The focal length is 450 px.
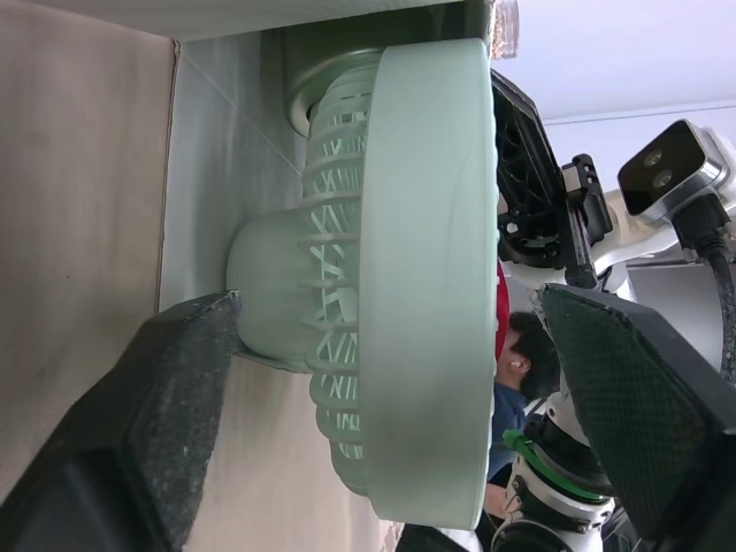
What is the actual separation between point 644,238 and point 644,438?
18.7 centimetres

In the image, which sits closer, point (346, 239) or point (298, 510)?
point (346, 239)

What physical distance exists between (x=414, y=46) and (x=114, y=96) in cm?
7.2

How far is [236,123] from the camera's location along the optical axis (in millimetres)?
161

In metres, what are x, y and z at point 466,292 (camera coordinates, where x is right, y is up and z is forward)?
(0.017, -0.003, 0.081)

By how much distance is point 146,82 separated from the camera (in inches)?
4.56

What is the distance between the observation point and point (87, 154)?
97 mm

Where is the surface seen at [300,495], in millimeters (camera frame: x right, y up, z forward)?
(-32, -104, 212)

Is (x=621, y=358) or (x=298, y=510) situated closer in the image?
(x=621, y=358)

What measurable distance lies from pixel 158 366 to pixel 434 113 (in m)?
0.070

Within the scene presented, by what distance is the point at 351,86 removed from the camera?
0.108 m

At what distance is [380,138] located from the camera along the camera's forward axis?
0.094 meters

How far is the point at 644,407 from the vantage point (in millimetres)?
68

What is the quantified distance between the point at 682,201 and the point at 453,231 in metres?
0.178

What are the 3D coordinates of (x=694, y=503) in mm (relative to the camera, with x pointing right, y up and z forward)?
(44, -31, 61)

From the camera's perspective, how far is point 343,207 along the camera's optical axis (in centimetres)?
9.7

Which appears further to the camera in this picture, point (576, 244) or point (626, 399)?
point (576, 244)

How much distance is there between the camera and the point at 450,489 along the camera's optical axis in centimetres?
9.1

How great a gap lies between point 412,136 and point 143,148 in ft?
0.227

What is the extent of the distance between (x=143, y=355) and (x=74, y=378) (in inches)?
0.89

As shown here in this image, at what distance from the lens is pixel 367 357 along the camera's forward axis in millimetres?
84
